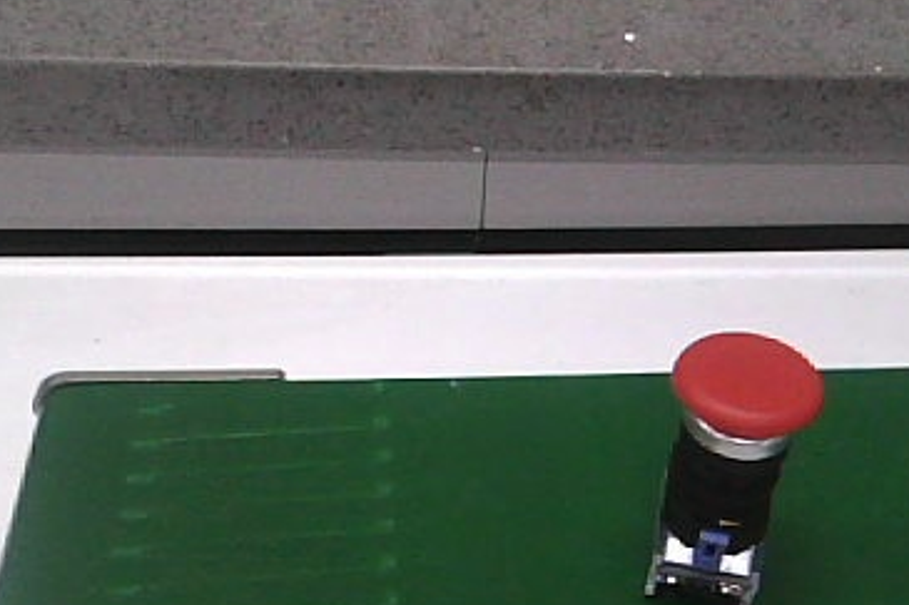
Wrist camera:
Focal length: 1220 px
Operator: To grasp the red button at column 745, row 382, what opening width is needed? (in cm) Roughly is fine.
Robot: 4cm
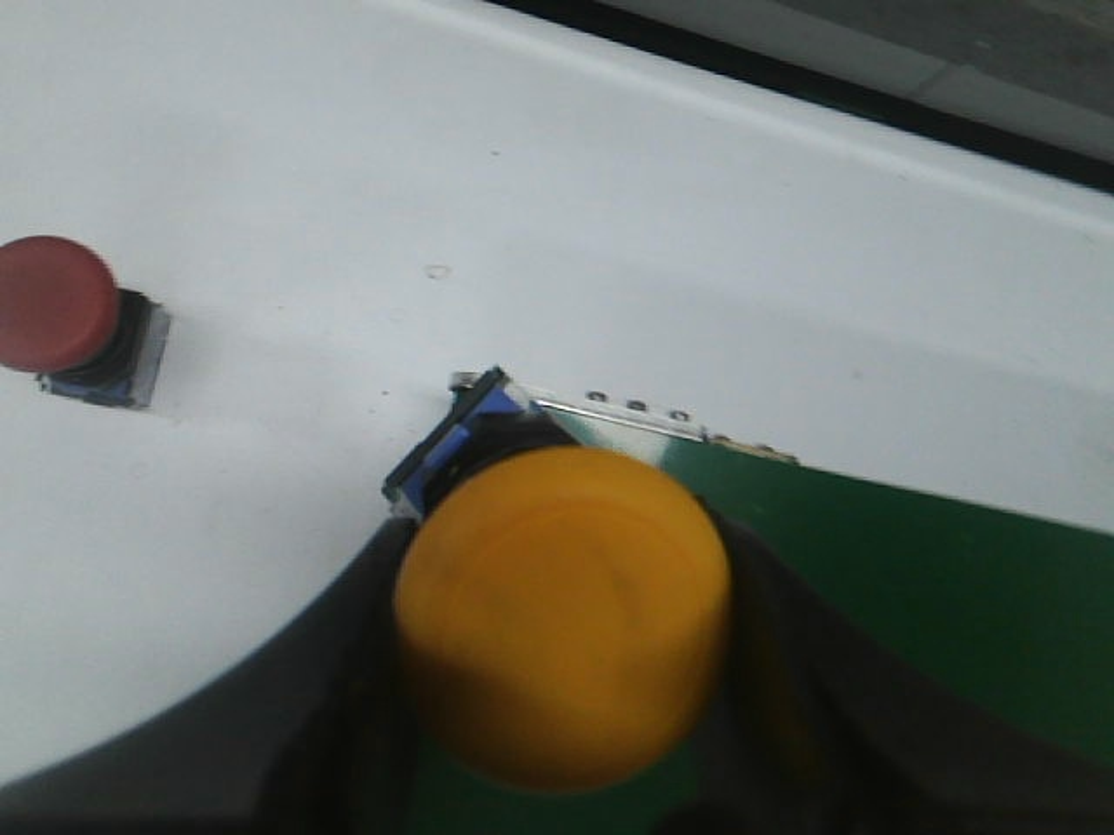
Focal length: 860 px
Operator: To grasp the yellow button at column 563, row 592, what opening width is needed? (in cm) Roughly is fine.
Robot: 4cm
